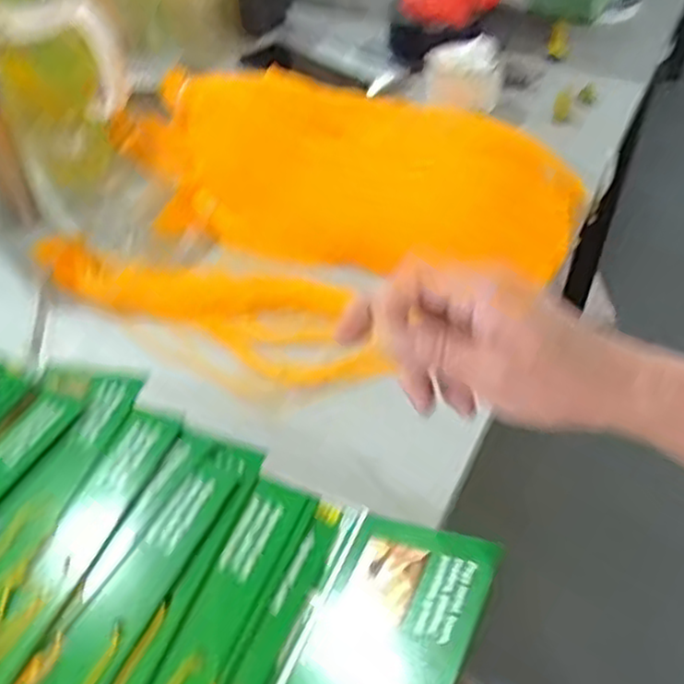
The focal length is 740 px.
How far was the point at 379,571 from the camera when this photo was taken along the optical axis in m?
0.396

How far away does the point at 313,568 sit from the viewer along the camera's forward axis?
0.404 m

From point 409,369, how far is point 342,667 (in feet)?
0.500

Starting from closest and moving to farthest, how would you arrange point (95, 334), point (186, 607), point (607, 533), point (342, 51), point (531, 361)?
point (531, 361)
point (186, 607)
point (95, 334)
point (342, 51)
point (607, 533)

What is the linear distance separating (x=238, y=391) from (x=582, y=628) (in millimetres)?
728

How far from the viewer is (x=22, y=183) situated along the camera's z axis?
69.4 centimetres

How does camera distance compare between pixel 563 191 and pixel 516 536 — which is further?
pixel 516 536

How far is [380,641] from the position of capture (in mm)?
366

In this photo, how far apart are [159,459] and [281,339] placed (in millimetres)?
191

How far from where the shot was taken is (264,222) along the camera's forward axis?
0.683m

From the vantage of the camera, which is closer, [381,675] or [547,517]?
[381,675]

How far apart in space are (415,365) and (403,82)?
24.08 inches

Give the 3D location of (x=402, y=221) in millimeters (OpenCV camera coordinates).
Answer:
(53, -106, 653)

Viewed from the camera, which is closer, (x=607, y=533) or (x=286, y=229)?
(x=286, y=229)

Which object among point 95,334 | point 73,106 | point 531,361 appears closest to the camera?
point 531,361

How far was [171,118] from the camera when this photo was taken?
28.27 inches

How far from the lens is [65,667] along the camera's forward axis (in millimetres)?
354

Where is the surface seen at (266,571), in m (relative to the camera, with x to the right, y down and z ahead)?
(-0.041, 0.125, 0.399)

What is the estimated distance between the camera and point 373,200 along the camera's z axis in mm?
656

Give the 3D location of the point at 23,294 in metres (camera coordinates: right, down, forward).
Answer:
(-0.276, -0.041, 0.636)

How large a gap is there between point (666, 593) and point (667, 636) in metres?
0.062

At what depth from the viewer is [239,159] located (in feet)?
2.258

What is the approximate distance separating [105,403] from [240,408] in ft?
0.395
